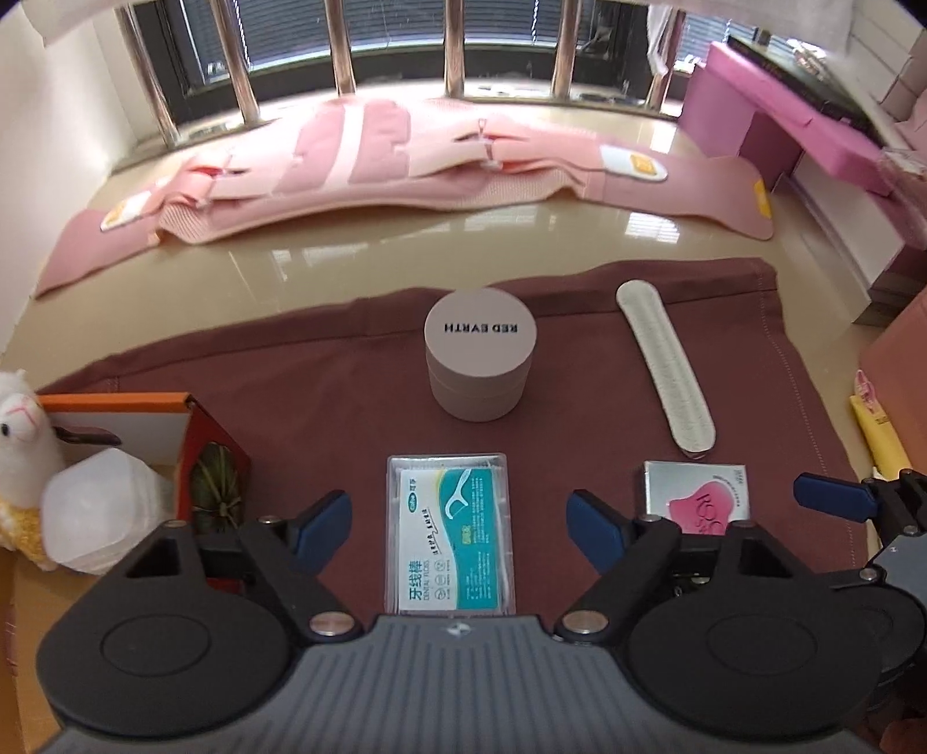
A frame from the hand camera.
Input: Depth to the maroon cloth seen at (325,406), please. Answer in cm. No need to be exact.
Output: 24
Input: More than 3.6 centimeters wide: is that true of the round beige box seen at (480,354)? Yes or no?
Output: Yes.
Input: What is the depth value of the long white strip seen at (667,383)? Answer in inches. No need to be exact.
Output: 9
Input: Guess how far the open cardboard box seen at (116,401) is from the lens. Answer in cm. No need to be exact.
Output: 16
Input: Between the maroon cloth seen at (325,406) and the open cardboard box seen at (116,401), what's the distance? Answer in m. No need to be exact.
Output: 0.12
